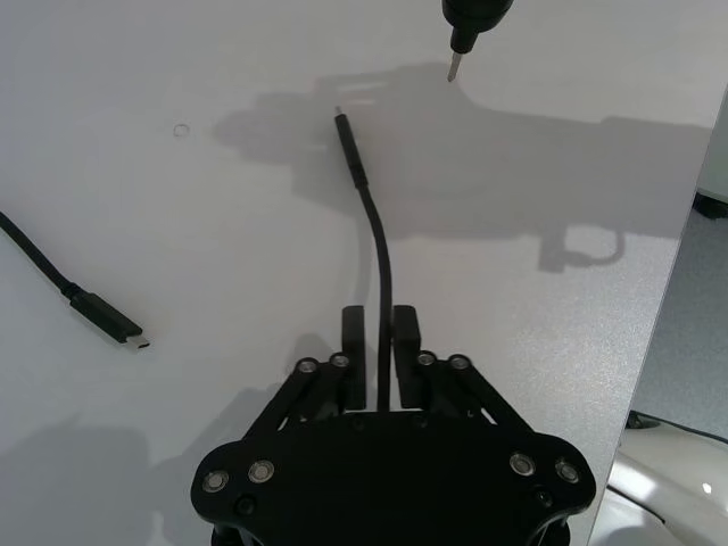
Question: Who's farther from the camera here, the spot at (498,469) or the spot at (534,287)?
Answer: The spot at (534,287).

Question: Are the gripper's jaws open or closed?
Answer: The jaws are nearly closed, with only a narrow gap between them.

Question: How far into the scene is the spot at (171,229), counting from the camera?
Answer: 19.5 cm.

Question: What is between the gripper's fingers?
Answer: a black cable

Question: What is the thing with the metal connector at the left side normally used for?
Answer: charging or transferring data

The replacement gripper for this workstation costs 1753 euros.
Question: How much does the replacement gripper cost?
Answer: 1753 euros

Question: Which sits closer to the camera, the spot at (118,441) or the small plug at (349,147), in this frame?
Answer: The spot at (118,441).

